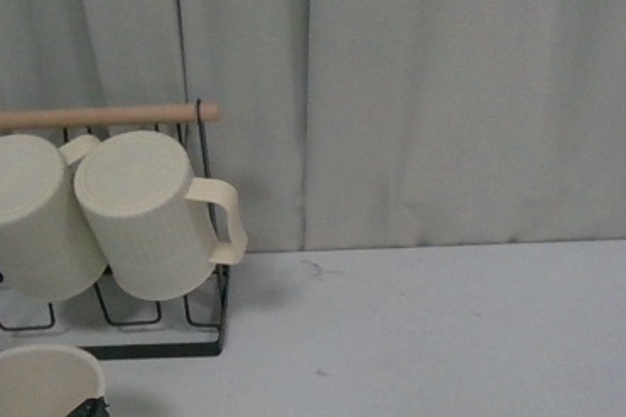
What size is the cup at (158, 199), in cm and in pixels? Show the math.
Physical size ≈ 11.3 cm
Endpoints: (127, 134), (199, 284)
Apparent size = sqrt((199 - 127)^2 + (284 - 134)^2) = 166 px
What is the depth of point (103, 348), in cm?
51.2
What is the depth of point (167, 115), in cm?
46.7
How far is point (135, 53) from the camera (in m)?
0.504
